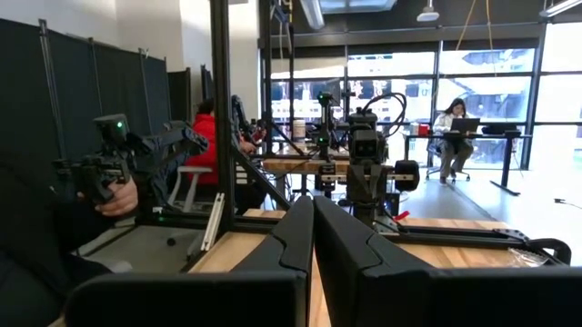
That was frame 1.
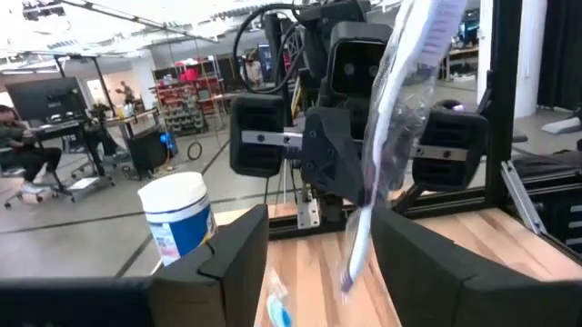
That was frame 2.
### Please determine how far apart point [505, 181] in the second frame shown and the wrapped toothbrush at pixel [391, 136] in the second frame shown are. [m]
0.63m

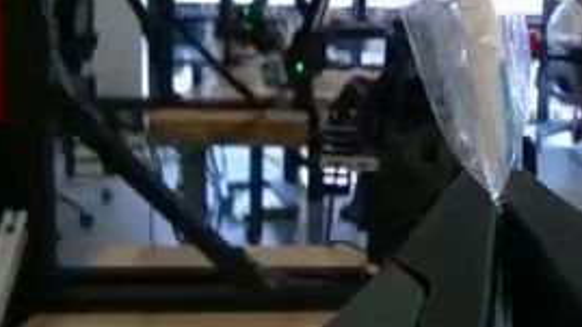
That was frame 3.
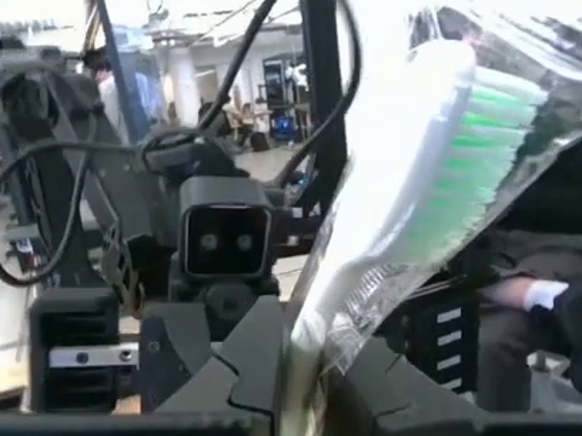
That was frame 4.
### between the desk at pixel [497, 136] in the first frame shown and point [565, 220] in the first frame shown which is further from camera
The desk at pixel [497, 136] in the first frame shown

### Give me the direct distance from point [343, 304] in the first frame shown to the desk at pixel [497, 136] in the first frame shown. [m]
4.52m

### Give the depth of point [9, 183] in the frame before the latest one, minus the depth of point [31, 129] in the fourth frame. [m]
0.31m

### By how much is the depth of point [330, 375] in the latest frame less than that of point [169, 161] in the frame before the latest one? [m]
1.89m

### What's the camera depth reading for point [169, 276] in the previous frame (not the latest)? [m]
0.81m

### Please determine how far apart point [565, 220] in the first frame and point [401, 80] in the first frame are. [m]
2.49m

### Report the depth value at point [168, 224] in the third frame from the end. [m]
0.48m

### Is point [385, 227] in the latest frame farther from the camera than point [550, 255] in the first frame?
No

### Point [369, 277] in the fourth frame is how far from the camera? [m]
0.08m

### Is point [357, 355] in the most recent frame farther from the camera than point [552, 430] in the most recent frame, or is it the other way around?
Point [357, 355] in the most recent frame

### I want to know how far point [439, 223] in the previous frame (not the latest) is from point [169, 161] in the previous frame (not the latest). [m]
1.91m

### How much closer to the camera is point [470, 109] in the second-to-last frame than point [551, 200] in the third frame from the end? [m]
0.55m

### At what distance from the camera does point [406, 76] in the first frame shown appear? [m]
4.23m

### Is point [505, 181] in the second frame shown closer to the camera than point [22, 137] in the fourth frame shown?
No

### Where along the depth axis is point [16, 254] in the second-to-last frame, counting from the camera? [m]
0.74m

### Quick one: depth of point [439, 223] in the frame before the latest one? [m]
0.08m

